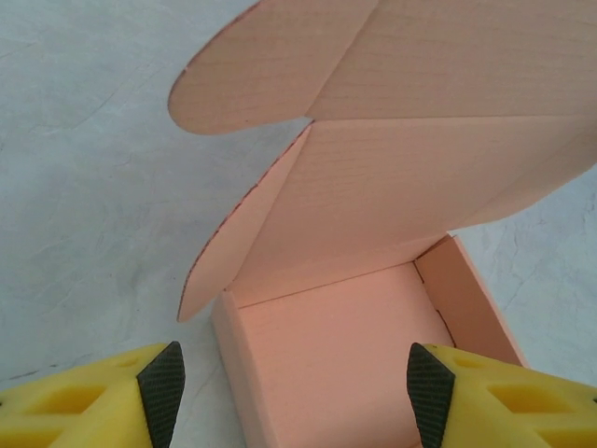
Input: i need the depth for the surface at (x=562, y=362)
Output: About 10 inches.
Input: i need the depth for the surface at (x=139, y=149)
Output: About 9 inches.
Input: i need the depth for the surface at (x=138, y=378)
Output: About 3 inches.
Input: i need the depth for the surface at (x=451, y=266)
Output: About 9 inches.
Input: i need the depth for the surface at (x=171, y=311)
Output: About 8 inches.
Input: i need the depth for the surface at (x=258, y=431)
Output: About 6 inches.
